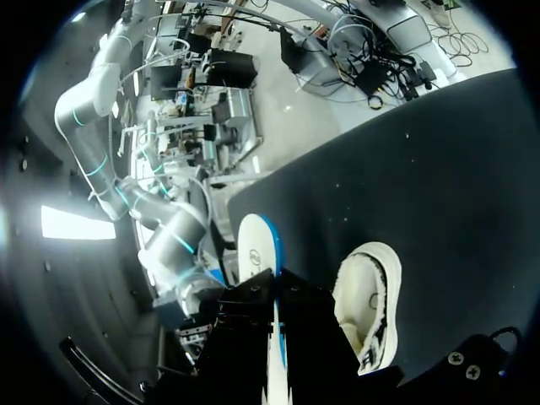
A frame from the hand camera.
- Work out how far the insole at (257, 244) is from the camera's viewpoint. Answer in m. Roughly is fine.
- I'd estimate 0.13 m.
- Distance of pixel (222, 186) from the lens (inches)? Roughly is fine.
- Roughly 55 in.
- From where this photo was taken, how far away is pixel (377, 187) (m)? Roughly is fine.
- Its depth is about 0.20 m.
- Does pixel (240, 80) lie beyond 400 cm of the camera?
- No.
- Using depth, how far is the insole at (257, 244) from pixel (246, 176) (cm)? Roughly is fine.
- About 139 cm.
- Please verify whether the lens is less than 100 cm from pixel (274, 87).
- No.
